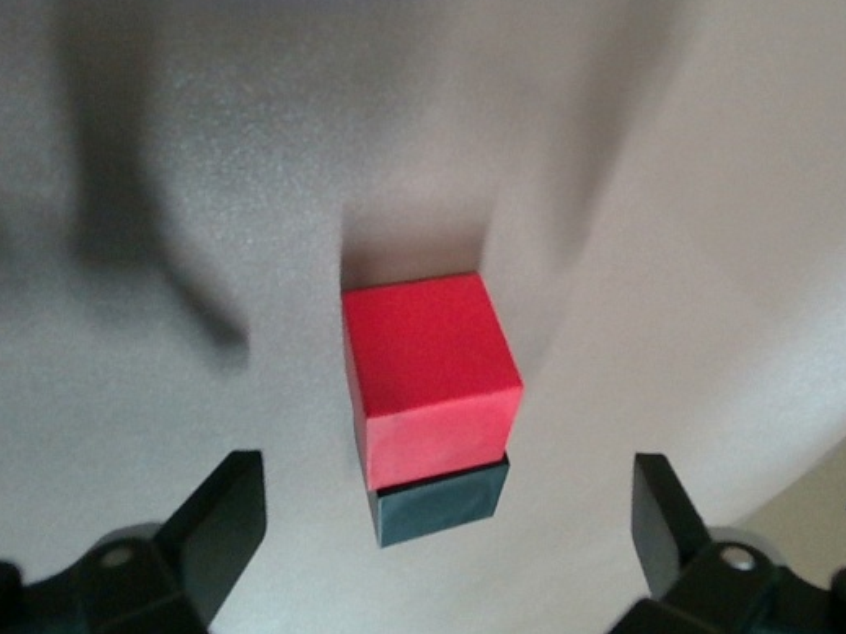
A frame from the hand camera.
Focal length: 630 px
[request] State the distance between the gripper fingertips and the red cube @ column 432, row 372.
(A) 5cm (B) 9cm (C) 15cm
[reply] A
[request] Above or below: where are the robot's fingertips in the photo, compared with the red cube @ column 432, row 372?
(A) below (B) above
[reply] A
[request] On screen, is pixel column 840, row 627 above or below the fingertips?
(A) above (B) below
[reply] B
